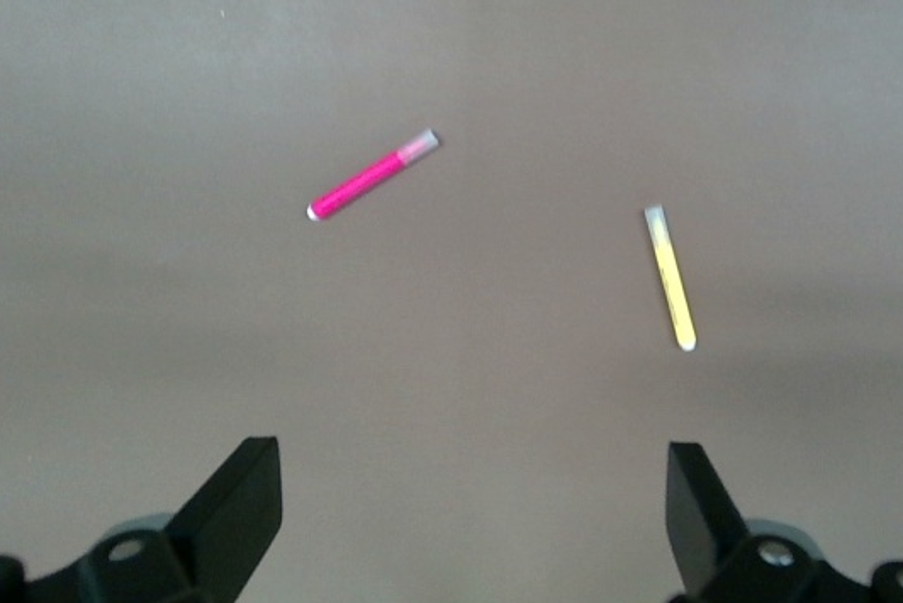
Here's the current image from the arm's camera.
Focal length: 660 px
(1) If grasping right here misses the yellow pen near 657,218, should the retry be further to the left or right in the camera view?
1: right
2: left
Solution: 1
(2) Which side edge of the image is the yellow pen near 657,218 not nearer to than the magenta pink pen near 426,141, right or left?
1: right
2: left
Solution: 2
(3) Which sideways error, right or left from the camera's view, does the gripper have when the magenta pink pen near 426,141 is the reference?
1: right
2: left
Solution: 1
